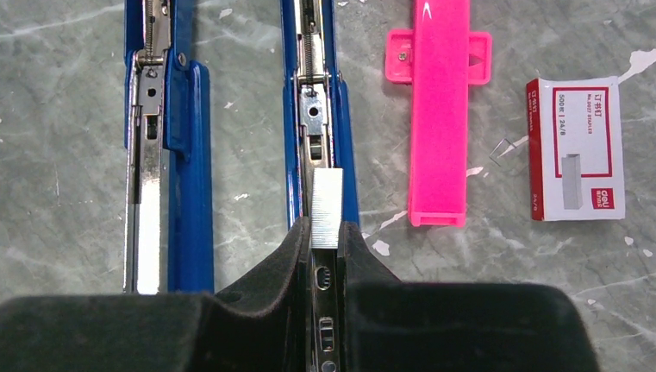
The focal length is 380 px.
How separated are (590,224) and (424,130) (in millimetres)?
96

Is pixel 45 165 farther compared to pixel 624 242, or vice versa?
pixel 45 165

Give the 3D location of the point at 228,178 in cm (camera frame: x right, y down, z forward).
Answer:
(-5.0, -0.4, 19.1)

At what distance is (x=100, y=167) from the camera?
0.196 metres

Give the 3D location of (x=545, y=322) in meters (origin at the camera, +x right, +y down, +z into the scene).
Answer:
(0.019, 0.012, 0.031)

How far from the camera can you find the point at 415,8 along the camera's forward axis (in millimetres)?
171

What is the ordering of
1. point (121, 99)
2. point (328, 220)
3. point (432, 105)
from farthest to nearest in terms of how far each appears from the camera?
point (121, 99) > point (432, 105) > point (328, 220)

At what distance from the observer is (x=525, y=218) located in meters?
0.179

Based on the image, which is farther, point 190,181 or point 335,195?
point 190,181

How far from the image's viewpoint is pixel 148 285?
6.37 inches

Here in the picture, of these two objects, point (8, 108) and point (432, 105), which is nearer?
point (432, 105)

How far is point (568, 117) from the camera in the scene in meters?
0.169

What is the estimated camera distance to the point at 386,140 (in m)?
0.186

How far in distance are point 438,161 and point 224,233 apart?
110 millimetres

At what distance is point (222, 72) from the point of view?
0.194 metres

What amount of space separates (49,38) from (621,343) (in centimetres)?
32.8

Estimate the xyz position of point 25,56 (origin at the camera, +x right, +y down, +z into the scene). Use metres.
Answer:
(-0.159, -0.068, 0.201)

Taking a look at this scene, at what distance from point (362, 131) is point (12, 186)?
18.2 cm

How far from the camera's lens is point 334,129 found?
164 millimetres

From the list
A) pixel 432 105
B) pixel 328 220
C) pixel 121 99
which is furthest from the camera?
pixel 121 99

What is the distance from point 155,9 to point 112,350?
0.600ft

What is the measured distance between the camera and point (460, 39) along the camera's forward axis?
6.60 inches

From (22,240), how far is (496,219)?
0.784 feet
